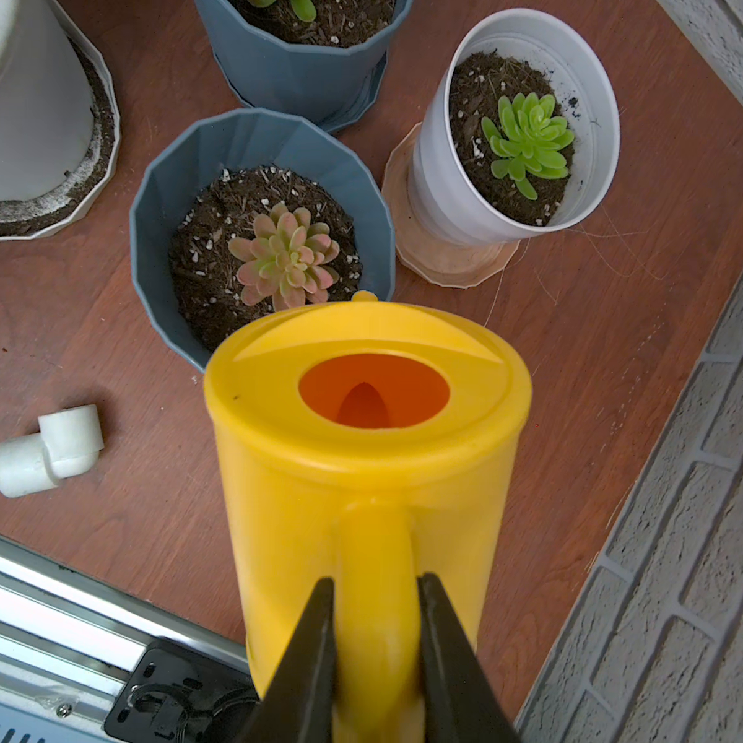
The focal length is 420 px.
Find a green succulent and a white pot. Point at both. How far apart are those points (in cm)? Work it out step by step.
Green succulent: pixel (538, 132), depth ≈ 26.9 cm
White pot: pixel (525, 34), depth ≈ 27.8 cm
Offset across the image ≈ 6.6 cm
Depth offset = 27.8 - 26.9 = 0.9 cm
Straight-line distance = √(offset across the image² + depth offset²) = √(6.6² + 0.9²) = 6.7 cm
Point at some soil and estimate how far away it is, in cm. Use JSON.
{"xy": [241, 194], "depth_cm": 26.0}
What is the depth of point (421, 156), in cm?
28.4
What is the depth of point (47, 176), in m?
0.281
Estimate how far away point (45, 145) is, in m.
0.260
